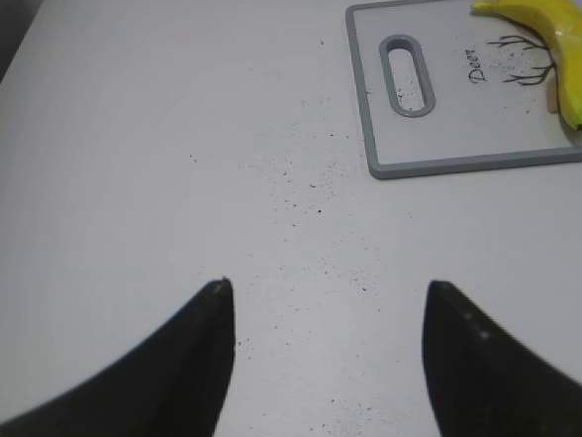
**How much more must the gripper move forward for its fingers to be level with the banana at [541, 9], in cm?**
Roughly 38 centimeters

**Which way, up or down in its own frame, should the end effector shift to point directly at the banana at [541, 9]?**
Up

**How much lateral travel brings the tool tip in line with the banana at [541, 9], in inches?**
Right 8 inches

